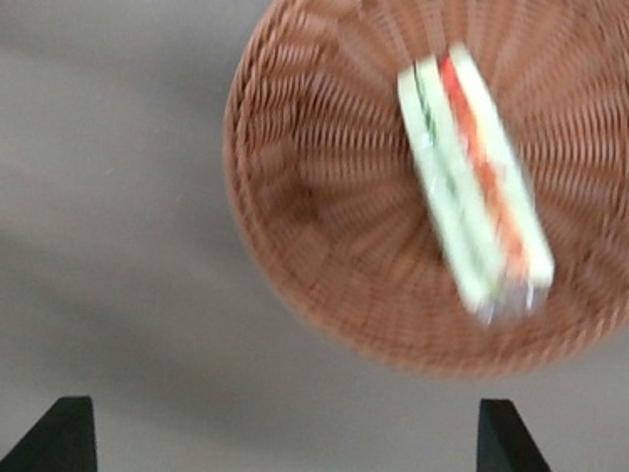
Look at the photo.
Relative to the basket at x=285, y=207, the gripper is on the right.
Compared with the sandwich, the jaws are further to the left in the image.
